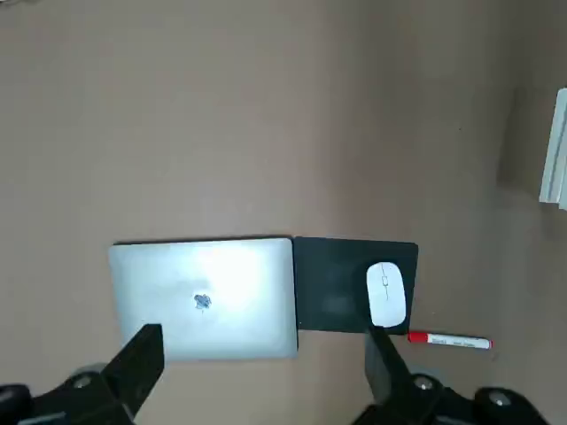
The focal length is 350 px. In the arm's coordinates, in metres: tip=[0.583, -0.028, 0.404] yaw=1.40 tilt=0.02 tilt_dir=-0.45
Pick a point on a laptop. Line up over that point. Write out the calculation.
Laptop: at (205, 297)
Spot straight below the gripper: (285, 211)
Offset right in the image: about -0.136 m
Offset up in the image: about -0.143 m
Image right, in the arm's axes = (cos(yaw), sin(yaw)) = (cos(1.40), sin(1.40)) = (0.170, 0.985)
Image up, in the arm's axes = (-sin(yaw), cos(yaw)) = (-0.985, 0.170)
Move = offset right * image right + offset up * image up = -0.136 * (0.170, 0.985) + (-0.143) * (-0.985, 0.170) = (0.118, -0.158) m
Goal = tip + move = (0.583, -0.028) + (0.118, -0.158) = (0.701, -0.186) m
Length of the move = sqrt(0.118^2 + (-0.158)^2) = 0.197 m
Lined up to begin with (within 0.02 m)? 0.197 >= 0.02, so no
